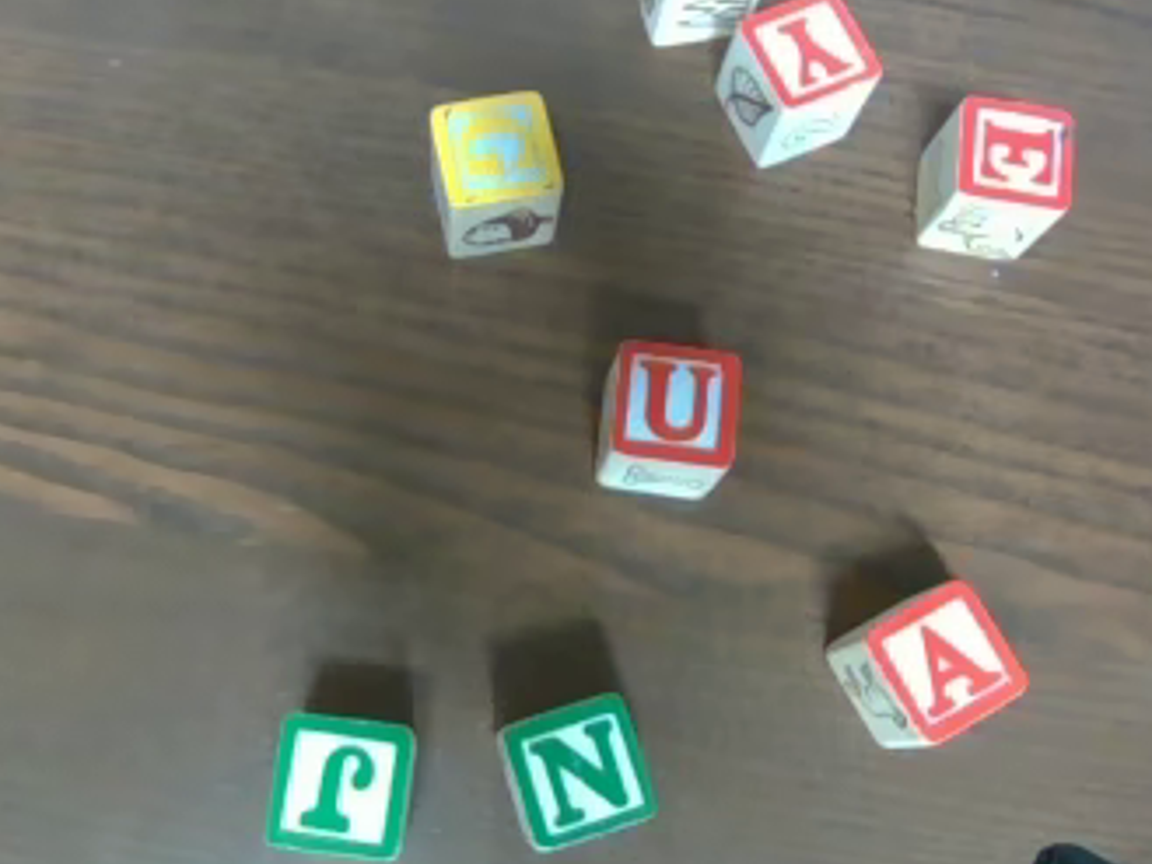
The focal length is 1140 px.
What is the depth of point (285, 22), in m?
0.34
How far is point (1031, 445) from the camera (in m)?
0.31
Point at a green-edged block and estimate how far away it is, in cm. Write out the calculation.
Pixel: (576, 760)
Edges: (511, 794), (641, 753)
Size in the image = √((641 - 511)² + (794 - 753)²) = 136 px
True size ≈ 3.1 cm
Depth = focal length · true size / size in the image = 1140 · 3.1 / 136 = 26.0 cm
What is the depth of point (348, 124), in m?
0.33
